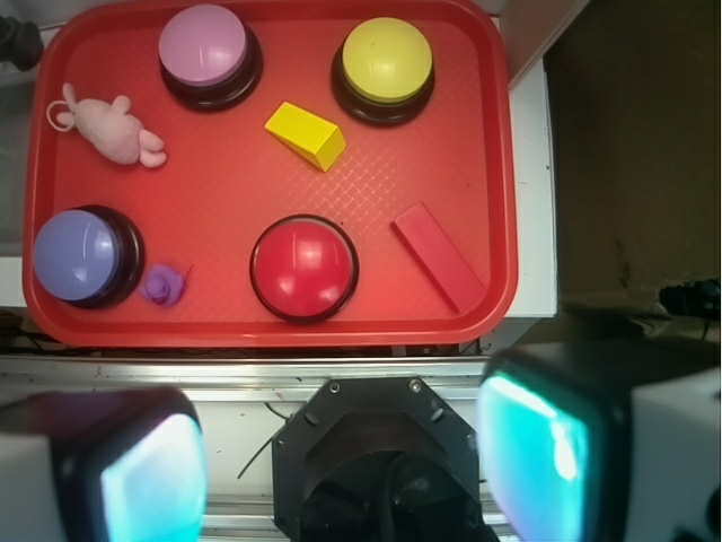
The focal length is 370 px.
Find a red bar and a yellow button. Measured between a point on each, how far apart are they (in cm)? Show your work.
Red bar: at (439, 256), depth ≈ 31.7 cm
Yellow button: at (386, 66), depth ≈ 29.6 cm
Offset in the image plane ≈ 16.1 cm
Depth offset = 31.7 - 29.6 = 2.1 cm
Straight-line distance = √(offset in the image plane² + depth offset²) = √(16.1² + 2.1²) = 16.2 cm
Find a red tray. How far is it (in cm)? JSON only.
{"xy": [227, 259], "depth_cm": 31.6}
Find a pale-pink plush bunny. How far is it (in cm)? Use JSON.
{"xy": [114, 128], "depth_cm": 29.6}
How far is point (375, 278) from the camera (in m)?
0.321
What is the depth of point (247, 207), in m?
0.320
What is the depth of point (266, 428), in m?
0.313
